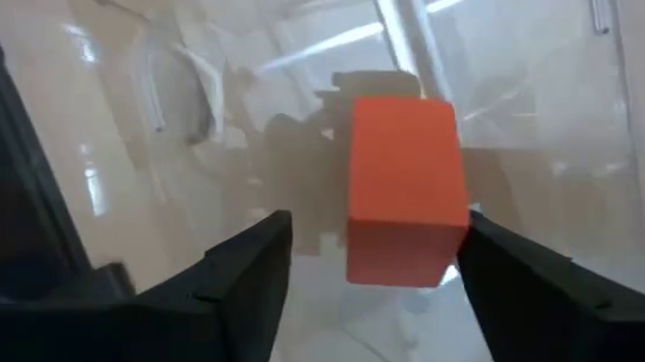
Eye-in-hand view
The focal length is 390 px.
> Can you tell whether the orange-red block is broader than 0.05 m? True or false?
false
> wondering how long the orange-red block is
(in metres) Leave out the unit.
0.052
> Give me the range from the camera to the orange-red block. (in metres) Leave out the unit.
0.092
